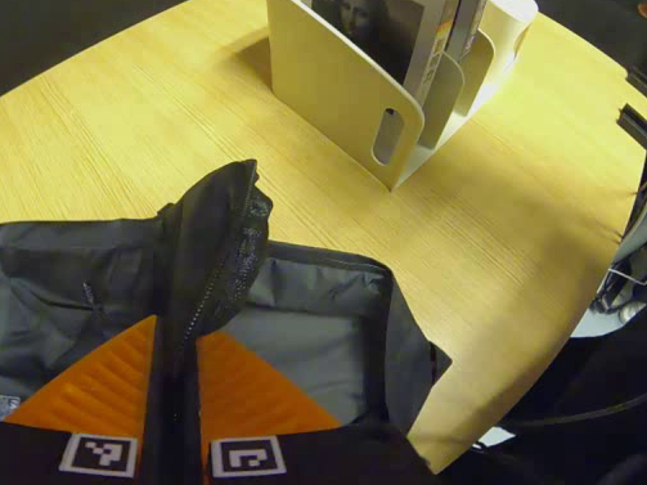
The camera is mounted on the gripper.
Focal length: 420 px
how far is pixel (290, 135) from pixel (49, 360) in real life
roughly 15.2 inches

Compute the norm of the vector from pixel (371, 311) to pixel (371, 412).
roughly 4.1 inches

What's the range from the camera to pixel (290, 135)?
roughly 19.2 inches

